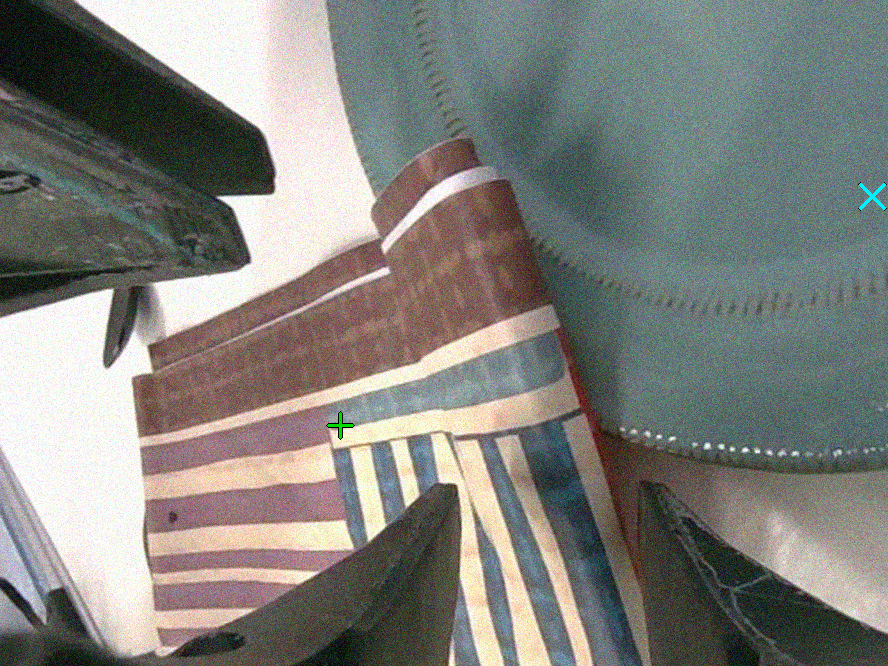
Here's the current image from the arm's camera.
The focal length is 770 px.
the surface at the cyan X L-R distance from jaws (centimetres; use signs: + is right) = 5.3
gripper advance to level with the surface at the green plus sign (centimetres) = 7.5
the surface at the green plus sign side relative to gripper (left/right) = left
